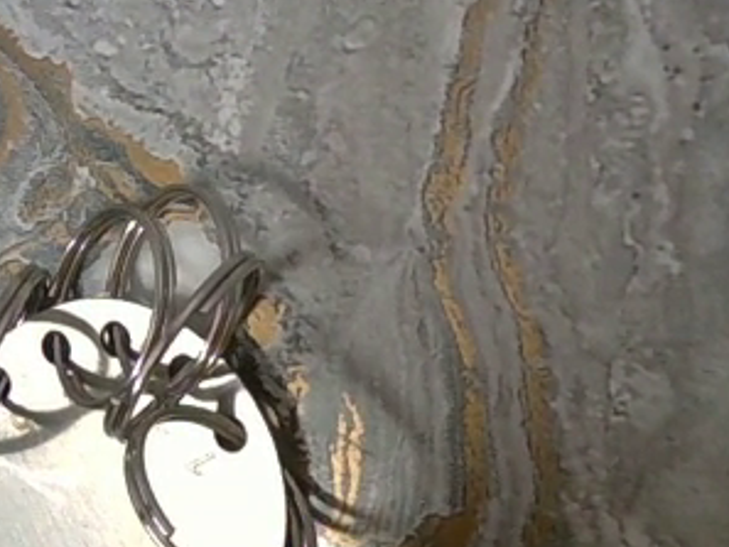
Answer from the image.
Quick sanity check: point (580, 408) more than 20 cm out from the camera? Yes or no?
no
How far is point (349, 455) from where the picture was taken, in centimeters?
approx. 10.3 cm
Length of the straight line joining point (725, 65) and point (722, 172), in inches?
approx. 0.4 in
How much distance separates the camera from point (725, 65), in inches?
approx. 3.4 in
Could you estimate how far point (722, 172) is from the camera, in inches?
approx. 3.4 in
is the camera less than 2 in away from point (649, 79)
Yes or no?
no
